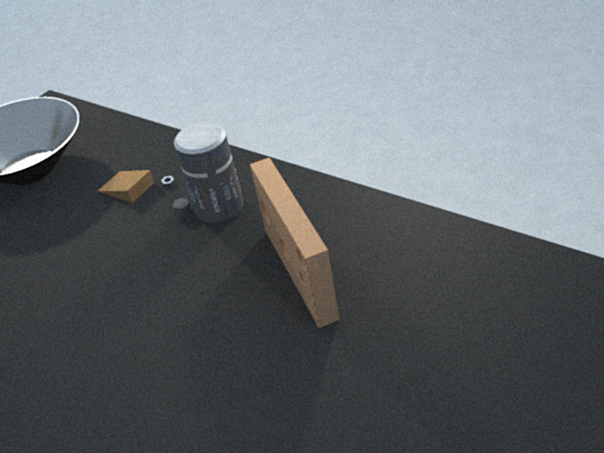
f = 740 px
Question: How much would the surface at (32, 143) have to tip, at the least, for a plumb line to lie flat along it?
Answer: 45°

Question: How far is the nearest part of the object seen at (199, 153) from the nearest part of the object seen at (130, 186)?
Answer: 4 inches

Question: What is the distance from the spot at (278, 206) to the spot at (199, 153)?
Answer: 6 inches

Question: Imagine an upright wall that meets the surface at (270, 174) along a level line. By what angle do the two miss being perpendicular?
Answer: 0°

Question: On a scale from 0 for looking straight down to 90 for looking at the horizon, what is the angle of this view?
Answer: 48°

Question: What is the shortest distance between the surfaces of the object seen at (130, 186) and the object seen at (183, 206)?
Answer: 3 inches

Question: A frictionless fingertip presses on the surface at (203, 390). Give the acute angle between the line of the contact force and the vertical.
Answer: 0°

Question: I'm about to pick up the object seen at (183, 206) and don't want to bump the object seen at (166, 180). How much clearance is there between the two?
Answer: 2 inches

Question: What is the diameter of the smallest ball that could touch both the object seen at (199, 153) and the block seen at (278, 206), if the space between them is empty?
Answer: 2 inches

